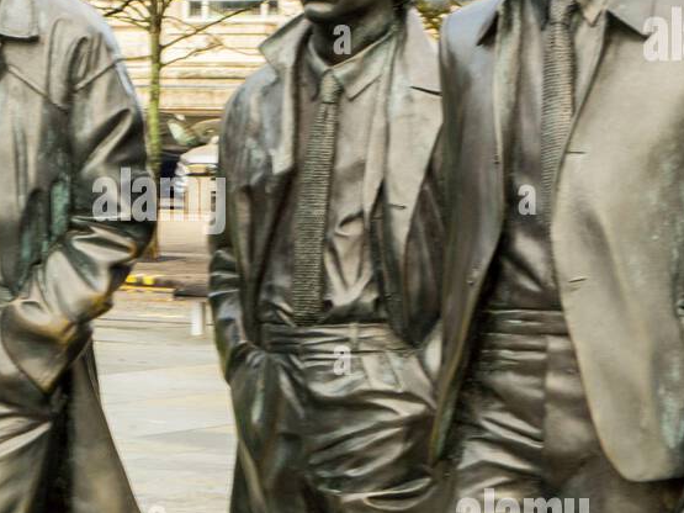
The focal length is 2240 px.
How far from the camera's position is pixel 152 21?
2717 centimetres

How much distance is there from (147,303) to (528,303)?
1848 cm

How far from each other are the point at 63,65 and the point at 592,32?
145cm

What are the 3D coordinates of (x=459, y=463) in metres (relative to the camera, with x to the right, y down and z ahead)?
(0.24, 0.42, 4.57)

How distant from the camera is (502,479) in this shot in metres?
4.49

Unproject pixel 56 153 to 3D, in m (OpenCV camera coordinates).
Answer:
(-0.70, -0.25, 5.43)

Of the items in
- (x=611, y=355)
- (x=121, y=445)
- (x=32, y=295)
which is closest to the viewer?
(x=611, y=355)

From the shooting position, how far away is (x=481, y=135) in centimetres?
464

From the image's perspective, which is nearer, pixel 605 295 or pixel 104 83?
pixel 605 295

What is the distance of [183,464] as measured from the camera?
12445 mm

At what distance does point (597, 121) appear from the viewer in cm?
452

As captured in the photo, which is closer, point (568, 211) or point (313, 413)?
point (568, 211)

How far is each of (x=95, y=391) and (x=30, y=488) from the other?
0.36m

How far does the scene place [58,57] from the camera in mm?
5435

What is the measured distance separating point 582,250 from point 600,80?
14.3 inches

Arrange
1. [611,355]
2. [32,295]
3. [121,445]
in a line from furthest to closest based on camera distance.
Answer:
[121,445] → [32,295] → [611,355]

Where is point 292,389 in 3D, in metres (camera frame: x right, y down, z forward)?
(-0.12, 0.32, 5.49)

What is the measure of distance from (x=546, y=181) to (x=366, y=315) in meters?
1.05

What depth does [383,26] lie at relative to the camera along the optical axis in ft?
18.7

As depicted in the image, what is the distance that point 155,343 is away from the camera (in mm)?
19230

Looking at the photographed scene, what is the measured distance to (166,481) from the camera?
466 inches

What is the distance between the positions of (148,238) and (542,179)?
4.26 ft

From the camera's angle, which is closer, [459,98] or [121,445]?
[459,98]
